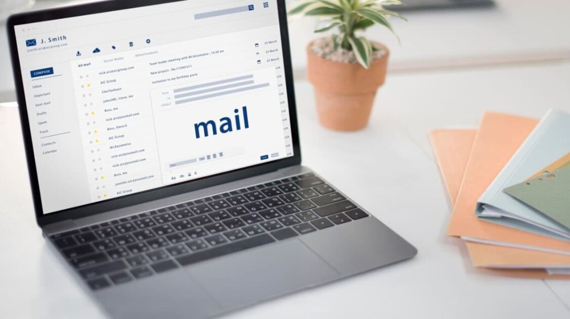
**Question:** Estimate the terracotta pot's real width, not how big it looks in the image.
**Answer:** From the image, the width of the terracotta pot is estimated at 3.4 inches.

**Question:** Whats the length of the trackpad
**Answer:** Measured along its longest side, the trackpad is about 4.6 inches.

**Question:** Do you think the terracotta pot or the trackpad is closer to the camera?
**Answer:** Comparing the terracotta pot and the trackpad, the smaller distance from the camera belongs to the trackpad.

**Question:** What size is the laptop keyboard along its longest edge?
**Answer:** Lengthwise, the laptop keyboard comes in at around 10.1 inches.

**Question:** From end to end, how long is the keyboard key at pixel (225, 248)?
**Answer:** From one end to the other, the keyboard key at pixel (225, 248) is roughly 3.3 inches.

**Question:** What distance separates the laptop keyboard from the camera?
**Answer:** The distance from the camera to the laptop keyboard is 37.7 inches.

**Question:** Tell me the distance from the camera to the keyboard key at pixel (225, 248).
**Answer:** From the viewpoint of this photo, the keyboard key at pixel (225, 248) is 36.8 inches away.

